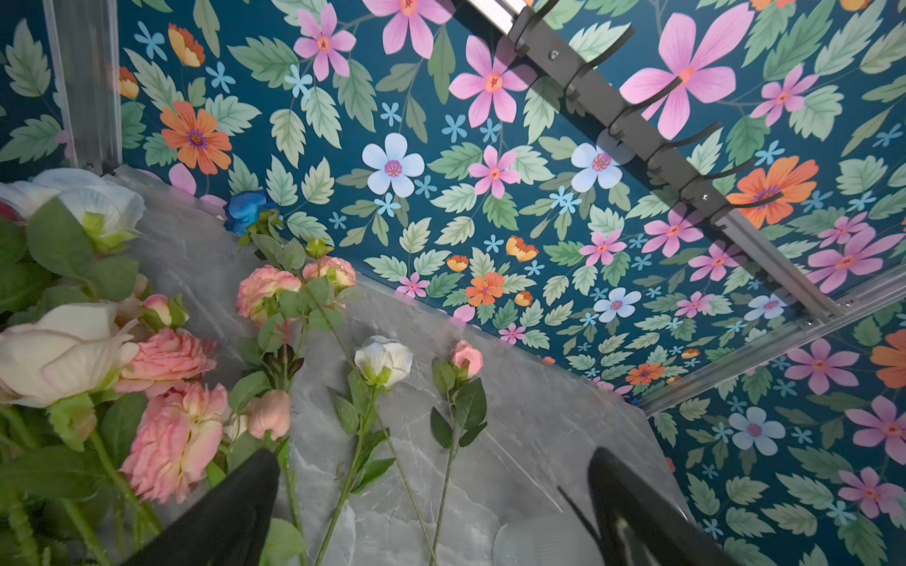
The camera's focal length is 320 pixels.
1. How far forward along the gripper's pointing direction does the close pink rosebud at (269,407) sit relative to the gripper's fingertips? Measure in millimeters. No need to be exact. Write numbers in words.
one hundred forty-eight millimetres
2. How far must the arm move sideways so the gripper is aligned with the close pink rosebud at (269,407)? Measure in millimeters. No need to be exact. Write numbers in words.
one hundred fifty-four millimetres left
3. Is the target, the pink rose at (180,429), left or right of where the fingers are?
left
